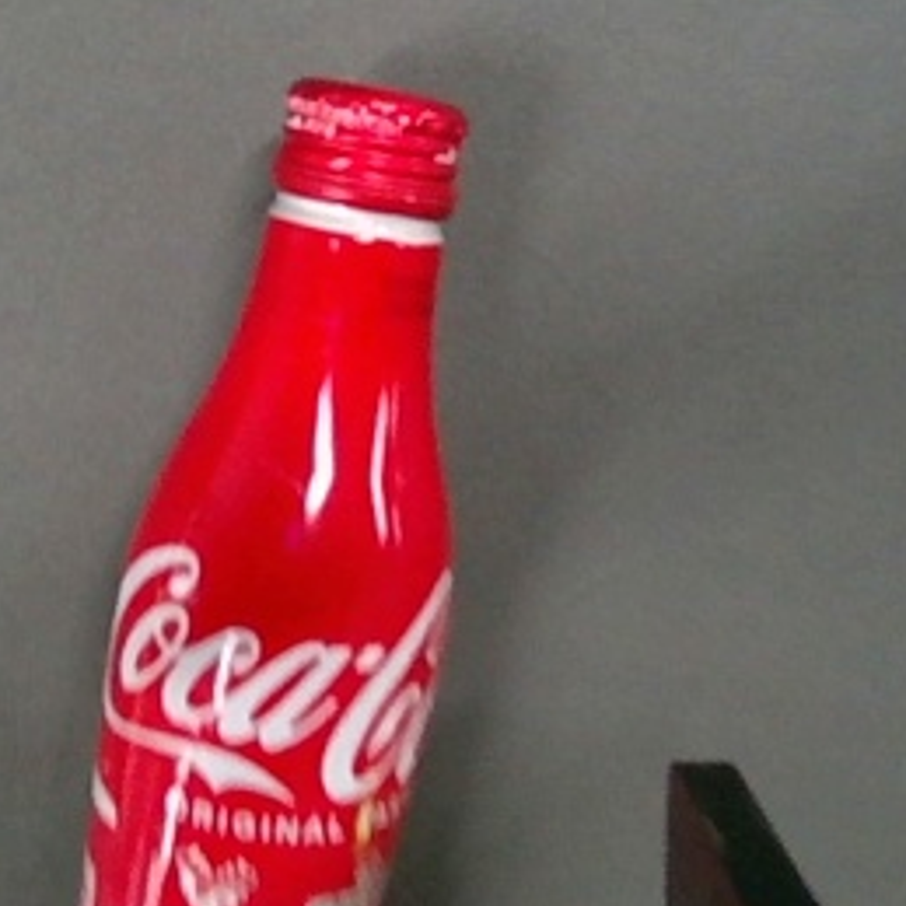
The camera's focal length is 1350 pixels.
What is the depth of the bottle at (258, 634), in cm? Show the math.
Physical size ≈ 4.7 cm
Opposite edges: (117, 611), (438, 664)
Size in pixels = √((438 − 117)² + (664 − 611)²) = 325 px
Depth = focal length × physical size / size in pixels = 1350 × 4.7 / 325 = 19.5 cm
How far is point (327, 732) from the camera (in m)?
0.18
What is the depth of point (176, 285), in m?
0.23
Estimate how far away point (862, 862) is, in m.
0.25
